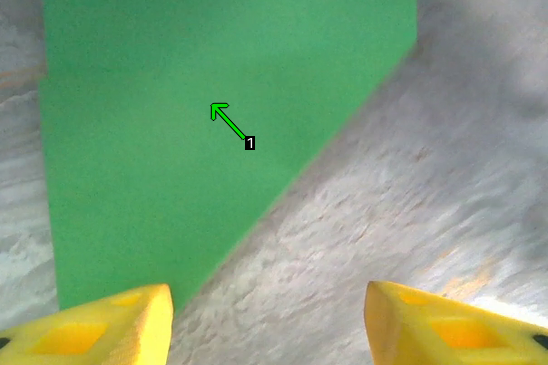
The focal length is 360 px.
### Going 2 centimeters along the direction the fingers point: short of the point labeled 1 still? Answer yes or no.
yes

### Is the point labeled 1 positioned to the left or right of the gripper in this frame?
left

